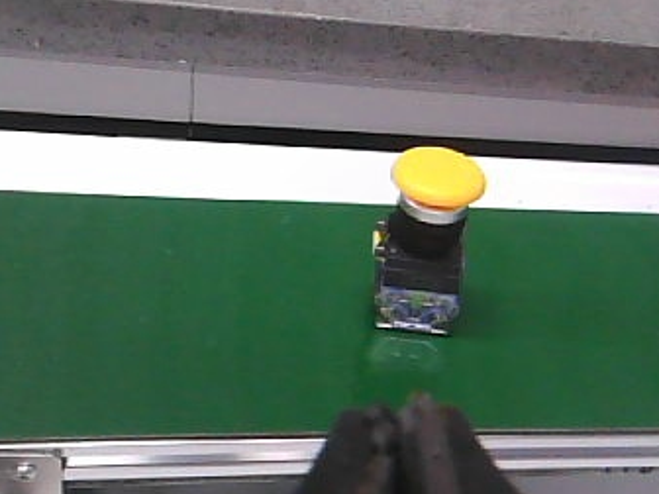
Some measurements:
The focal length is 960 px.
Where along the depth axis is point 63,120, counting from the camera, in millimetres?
630 mm
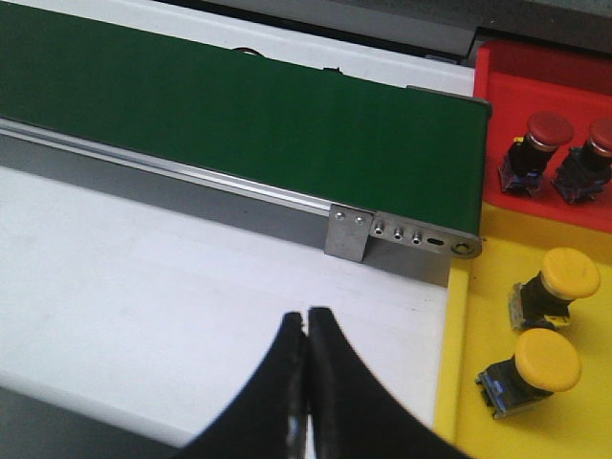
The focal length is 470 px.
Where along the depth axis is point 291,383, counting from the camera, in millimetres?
81 mm
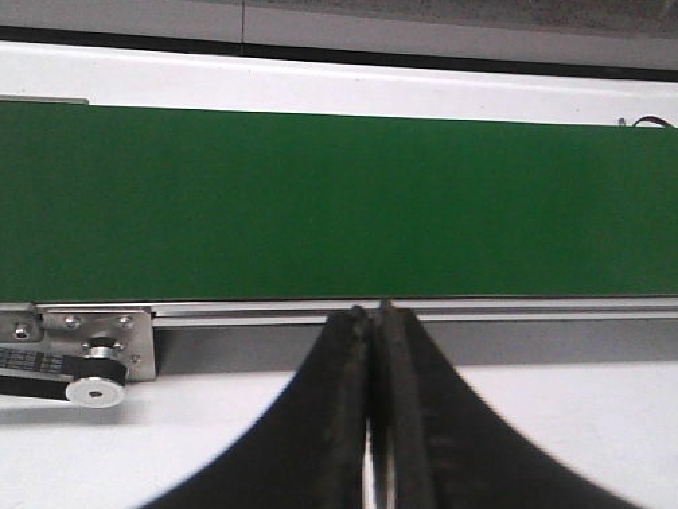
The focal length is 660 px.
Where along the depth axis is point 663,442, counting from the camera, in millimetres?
390 mm
